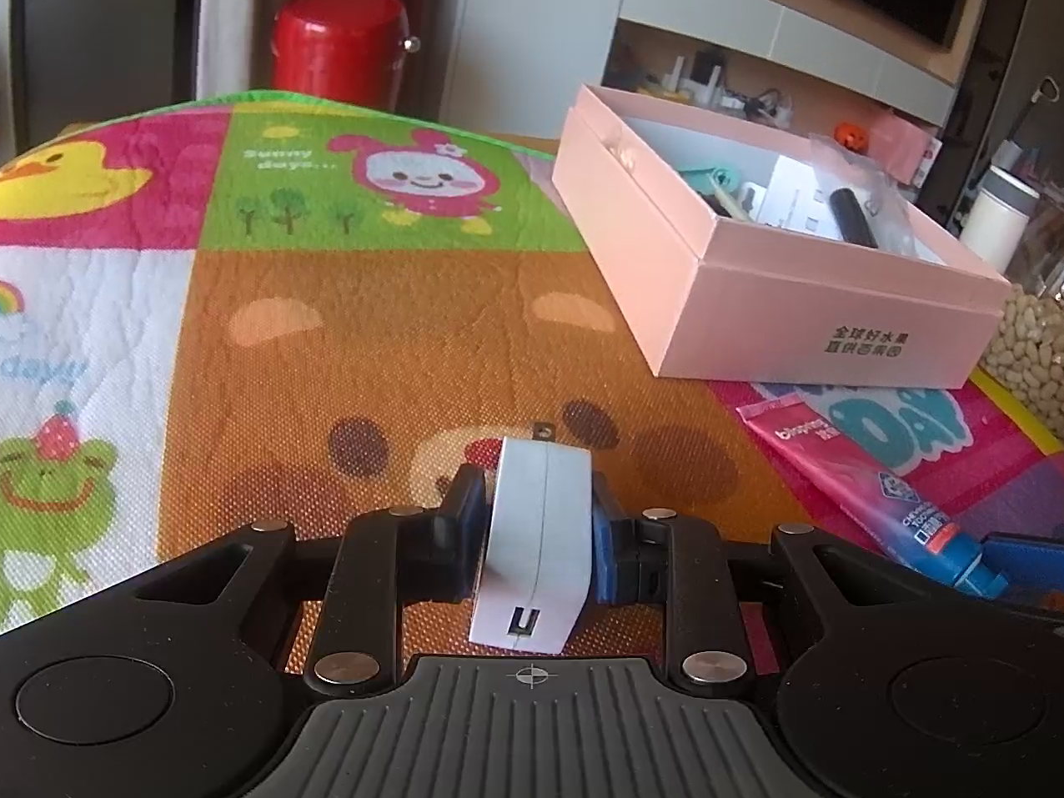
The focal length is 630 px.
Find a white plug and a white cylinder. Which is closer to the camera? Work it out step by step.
White plug: pixel (534, 578), depth ≈ 10.5 cm
White cylinder: pixel (1002, 208), depth ≈ 49.2 cm
Comparison: 10.5 < 49.2
Closer: white plug
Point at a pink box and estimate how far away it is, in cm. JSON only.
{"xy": [720, 299], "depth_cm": 21.9}
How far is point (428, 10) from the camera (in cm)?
157.5
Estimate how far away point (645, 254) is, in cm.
25.1
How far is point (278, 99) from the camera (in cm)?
42.8
